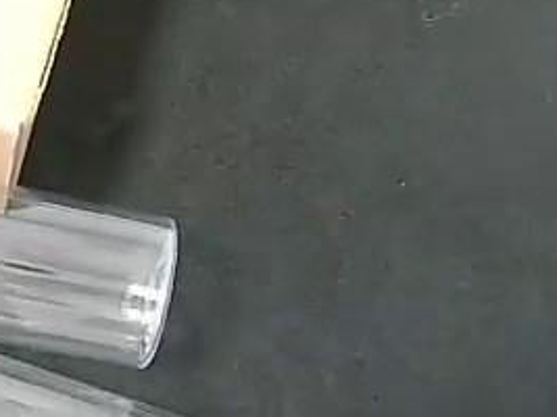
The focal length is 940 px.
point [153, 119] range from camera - 295 mm.
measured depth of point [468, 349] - 299 mm.
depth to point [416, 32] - 332 mm.
